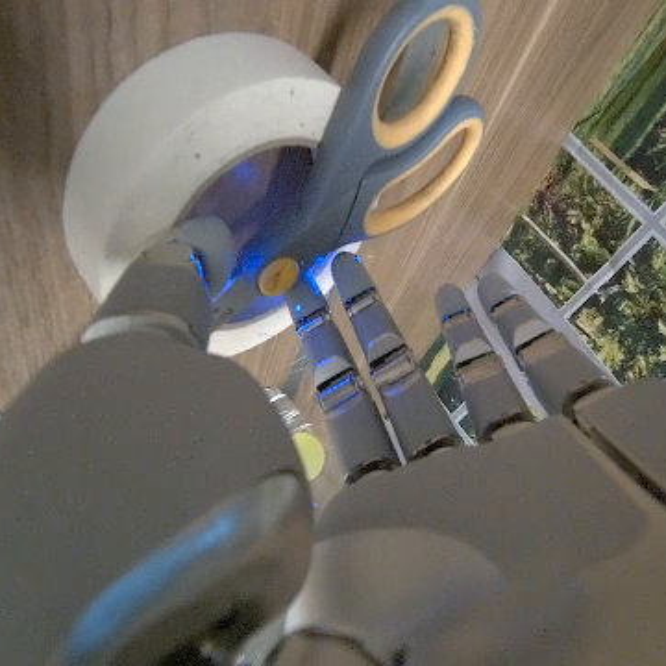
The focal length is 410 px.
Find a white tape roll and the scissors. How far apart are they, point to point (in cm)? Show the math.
White tape roll: at (232, 98), depth ≈ 10.9 cm
Scissors: at (400, 119), depth ≈ 14.6 cm
Difference across the image ≈ 4.7 cm
Depth difference = 14.6 − 10.9 = 3.7 cm
Total distance = √(difference across the image² + depth difference²) = √(4.7² + 3.7²) = 6.0 cm
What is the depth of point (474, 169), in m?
0.30
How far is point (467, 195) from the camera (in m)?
0.32
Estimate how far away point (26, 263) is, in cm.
12.4
